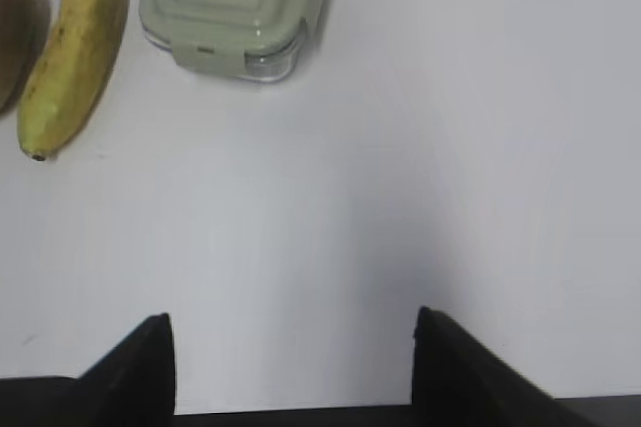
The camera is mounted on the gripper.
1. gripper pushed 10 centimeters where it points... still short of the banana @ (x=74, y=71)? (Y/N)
Y
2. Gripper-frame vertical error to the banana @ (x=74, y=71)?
3.0 centimeters up
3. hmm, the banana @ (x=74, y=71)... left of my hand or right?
left
